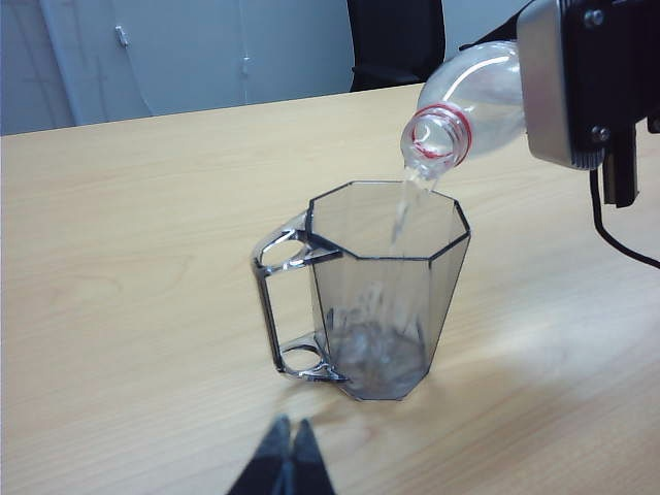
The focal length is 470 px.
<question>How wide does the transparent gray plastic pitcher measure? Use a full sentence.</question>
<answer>The transparent gray plastic pitcher is roughly 10.0 cm across.</answer>
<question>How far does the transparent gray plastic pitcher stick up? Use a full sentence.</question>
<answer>As it sits, the transparent gray plastic pitcher is 10.3 cm tall.</answer>
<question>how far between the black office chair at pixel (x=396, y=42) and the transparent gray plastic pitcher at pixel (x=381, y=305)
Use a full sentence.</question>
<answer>The 3D distance between the black office chair at pixel (x=396, y=42) and the transparent gray plastic pitcher at pixel (x=381, y=305) comes to 161.1 cm.</answer>
